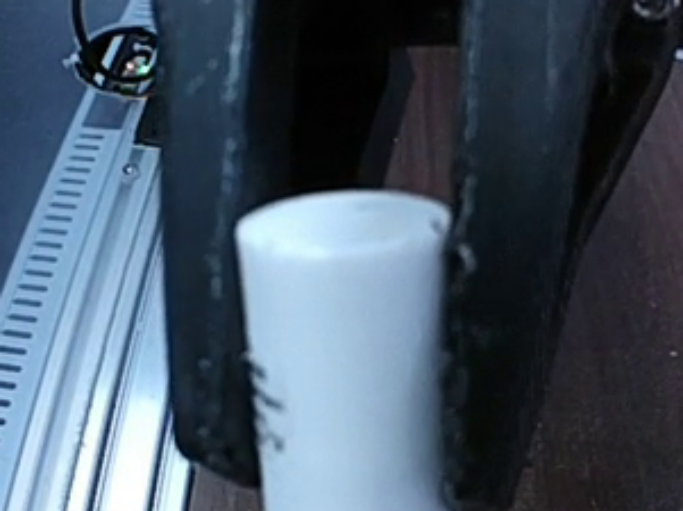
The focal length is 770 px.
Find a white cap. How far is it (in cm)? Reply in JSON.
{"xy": [346, 264], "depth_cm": 4.9}
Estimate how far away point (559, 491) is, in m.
0.397
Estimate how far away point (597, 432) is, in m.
0.424
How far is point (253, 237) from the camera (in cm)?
5.2
